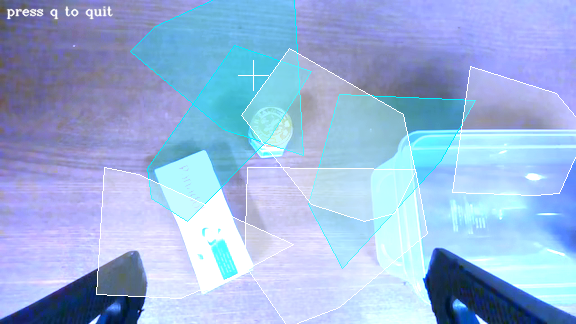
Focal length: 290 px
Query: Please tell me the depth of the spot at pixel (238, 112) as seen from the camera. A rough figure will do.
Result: 326 mm
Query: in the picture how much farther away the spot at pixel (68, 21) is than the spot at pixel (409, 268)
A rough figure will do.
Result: 119 mm
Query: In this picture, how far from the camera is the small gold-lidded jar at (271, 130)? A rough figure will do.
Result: 271 mm
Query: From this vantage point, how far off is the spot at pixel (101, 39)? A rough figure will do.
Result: 329 mm
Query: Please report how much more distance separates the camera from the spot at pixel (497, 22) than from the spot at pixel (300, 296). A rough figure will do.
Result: 102 mm
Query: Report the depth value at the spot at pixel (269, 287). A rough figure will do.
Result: 288 mm
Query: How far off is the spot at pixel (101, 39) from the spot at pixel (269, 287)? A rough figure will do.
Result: 331 mm
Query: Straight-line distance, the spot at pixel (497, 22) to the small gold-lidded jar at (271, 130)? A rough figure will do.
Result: 359 mm
